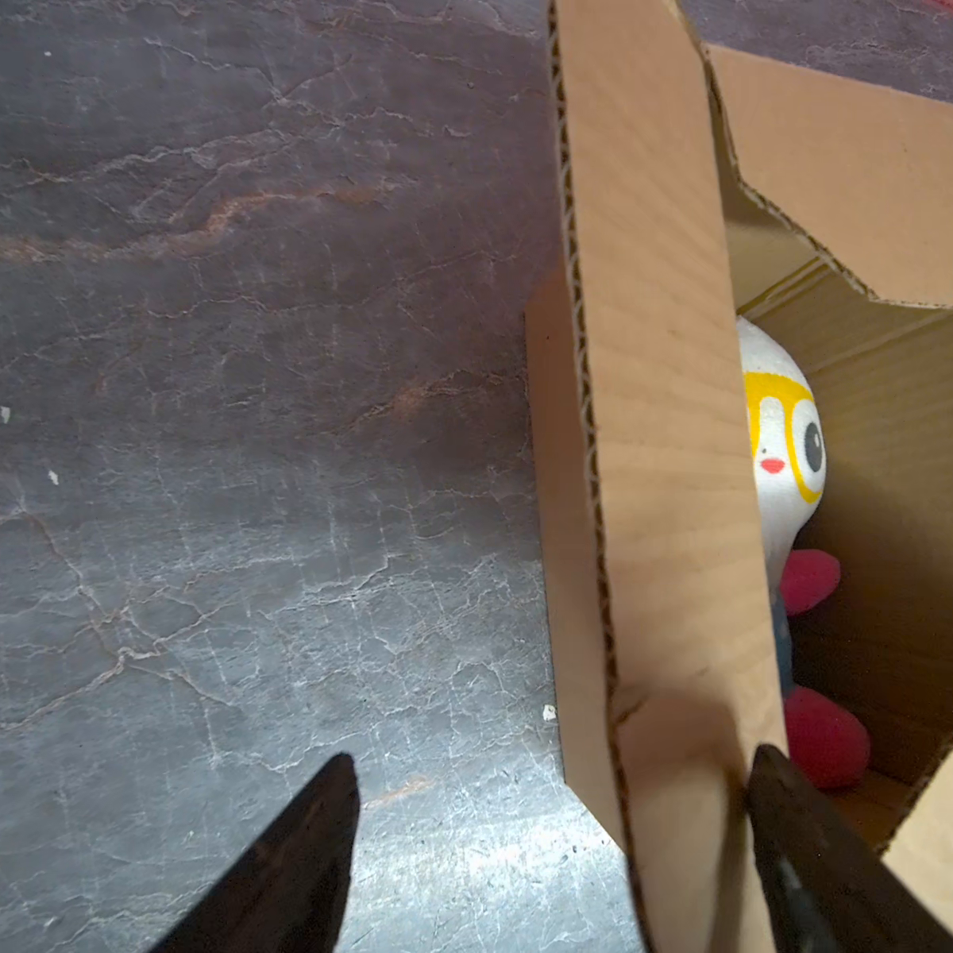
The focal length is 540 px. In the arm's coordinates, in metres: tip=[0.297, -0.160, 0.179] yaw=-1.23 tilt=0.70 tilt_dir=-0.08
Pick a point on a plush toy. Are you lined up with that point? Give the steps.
Plush toy: pixel (773, 365)
Going straight down, the gripper lands at: (430, 649)
Offset right in the picture: about 0.128 m
Offset up in the picture: about 0.113 m
Picture right, in the arm's axes = (cos(yaw), sin(yaw)) = (cos(-1.23), sin(-1.23)) = (0.334, -0.942)
Picture up, in the arm's axes = (-sin(yaw), cos(yaw)) = (0.942, 0.334)
Move = offset right * picture right + offset up * picture up = 0.128 * (0.334, -0.942) + 0.113 * (0.942, 0.334) = (0.149, -0.083) m
New position = tip + move = (0.297, -0.160) + (0.149, -0.083) = (0.446, -0.243) m
Distance to move = sqrt(0.149^2 + (-0.083)^2) = 0.171 m
Lined up (within 0.02 m)? 0.171 >= 0.02, so no
